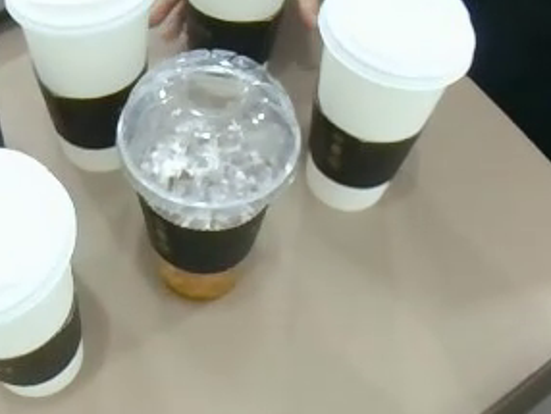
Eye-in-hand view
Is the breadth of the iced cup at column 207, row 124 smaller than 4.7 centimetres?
No
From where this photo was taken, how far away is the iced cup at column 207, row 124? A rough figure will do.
32 centimetres
